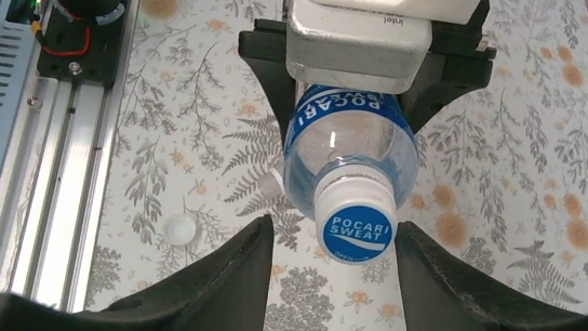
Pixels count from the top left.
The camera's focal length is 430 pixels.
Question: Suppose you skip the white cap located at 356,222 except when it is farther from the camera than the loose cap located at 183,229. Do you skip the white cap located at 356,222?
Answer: Yes.

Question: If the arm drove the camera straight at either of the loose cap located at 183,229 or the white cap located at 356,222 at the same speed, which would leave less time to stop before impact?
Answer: The white cap.

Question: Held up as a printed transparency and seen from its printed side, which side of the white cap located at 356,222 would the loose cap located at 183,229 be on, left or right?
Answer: Left.

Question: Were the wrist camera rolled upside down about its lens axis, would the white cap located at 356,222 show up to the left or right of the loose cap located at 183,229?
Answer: Left.

